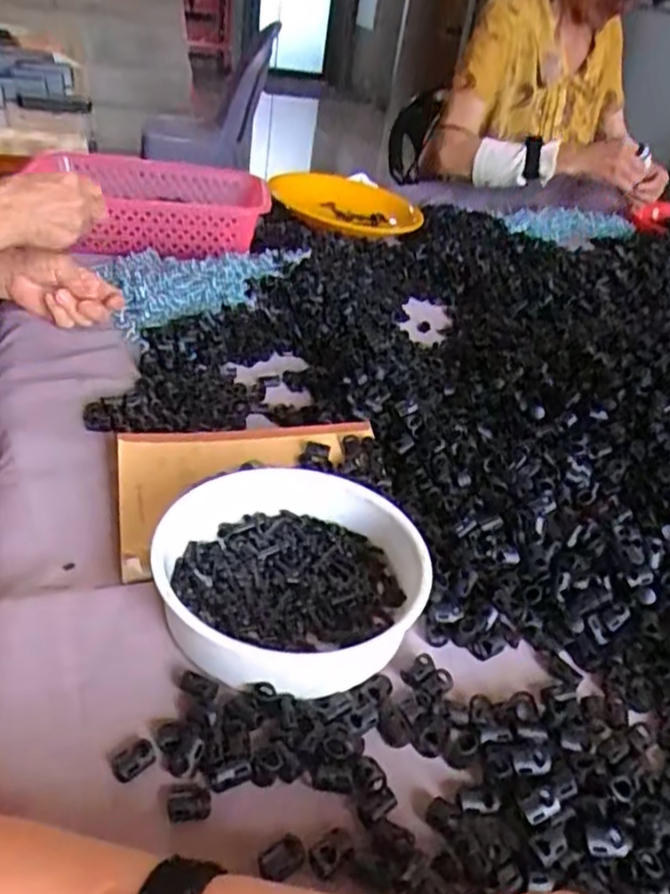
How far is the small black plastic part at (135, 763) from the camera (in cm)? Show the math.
Opposite edges: (112, 773), (152, 744)
Physical size ≈ 2.4 cm
Size in the image = √((152 − 112)² + (773 − 744)²) = 49 px
Focal length ≈ 700 px
Depth = focal length × physical size ÷ size in the image = 700 × 2.4 ÷ 49 = 34.3 cm
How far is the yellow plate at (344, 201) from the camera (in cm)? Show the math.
Opposite edges: (267, 186), (423, 221)
Physical size ≈ 25.0 cm
Size in the image = √((423 − 267)² + (221 − 186)²) = 160 px
Depth = focal length × physical size ÷ size in the image = 700 × 25.0 ÷ 160 = 109.4 cm
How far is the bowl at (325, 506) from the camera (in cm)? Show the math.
Opposite edges: (152, 576), (433, 576)
Physical size ≈ 17.5 cm
Size in the image = 433 − 152 = 281 px
Depth = focal length × physical size ÷ size in the image = 700 × 17.5 ÷ 281 = 43.6 cm
